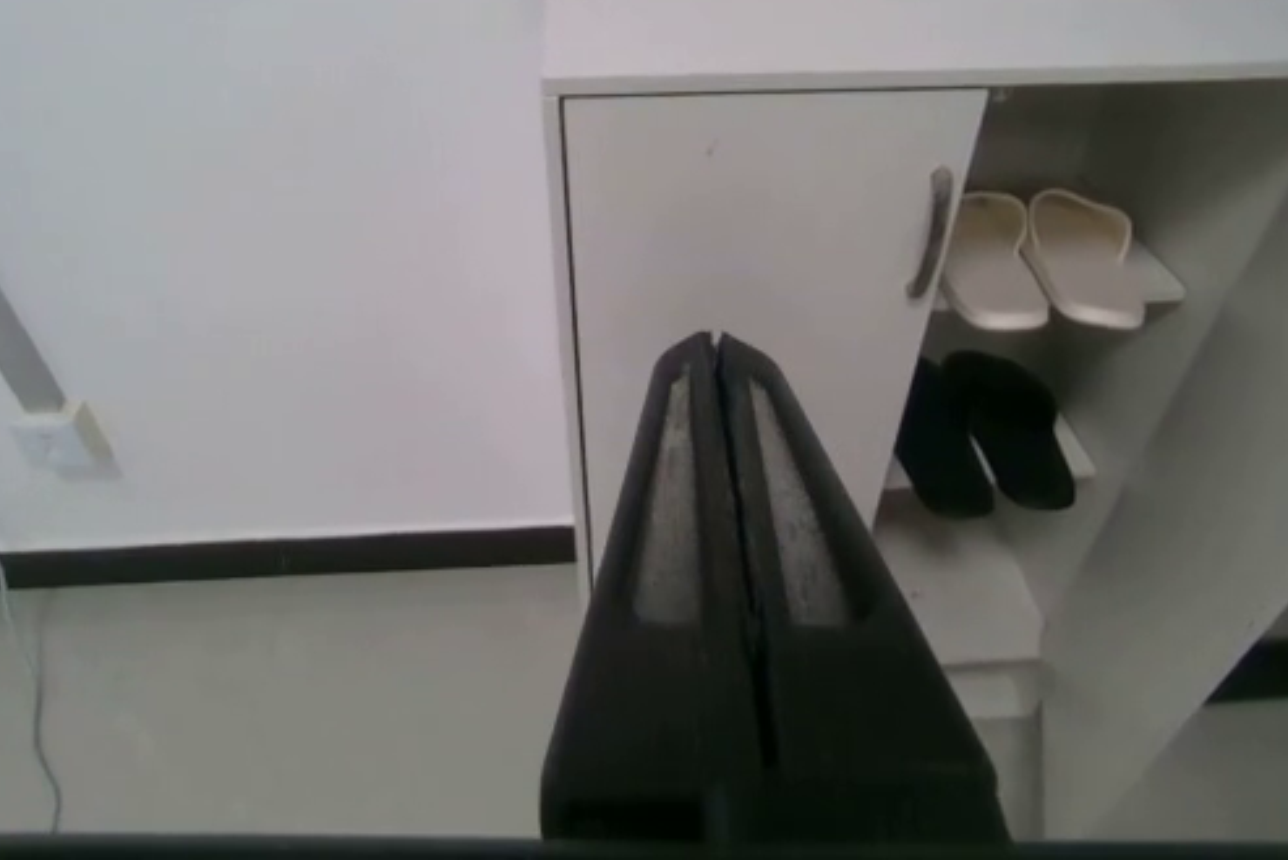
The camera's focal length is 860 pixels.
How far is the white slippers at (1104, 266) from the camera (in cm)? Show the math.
Real span ≈ 11.1 cm
Edge pixels: (1027, 241), (1154, 283)
Apparent span = √((1154 - 1027)² + (283 - 241)²) = 134 px
Depth = focal length · real span / apparent span = 860 · 11.1 / 134 = 71.2 cm
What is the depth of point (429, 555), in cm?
115.6
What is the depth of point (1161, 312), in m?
0.73
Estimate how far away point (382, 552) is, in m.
1.15
